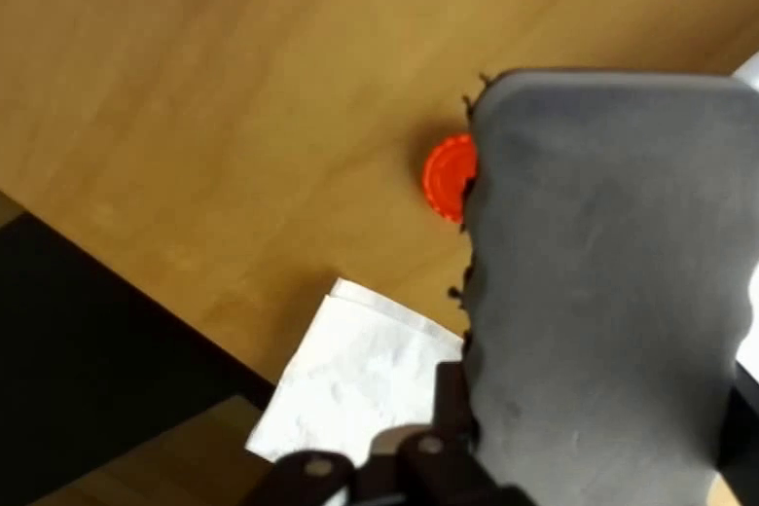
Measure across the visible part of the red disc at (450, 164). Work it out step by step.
True size: about 2.9 cm
Endpoints: (437, 212), (460, 134)
Size in the image = sqrt((460 - 437)^2 + (212 - 134)^2) = 81 px
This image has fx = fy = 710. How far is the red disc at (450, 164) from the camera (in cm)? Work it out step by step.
Distance from the camera = focal length * true size / size in the image = 710 * 2.9 / 81 = 25.4 cm
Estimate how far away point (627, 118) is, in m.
0.123
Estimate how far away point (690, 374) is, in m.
0.143
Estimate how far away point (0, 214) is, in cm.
102.3
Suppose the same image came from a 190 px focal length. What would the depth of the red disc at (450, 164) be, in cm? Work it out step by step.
Distance from the camera = focal length * true size / size in the image = 190 * 2.9 / 81 = 6.8 cm
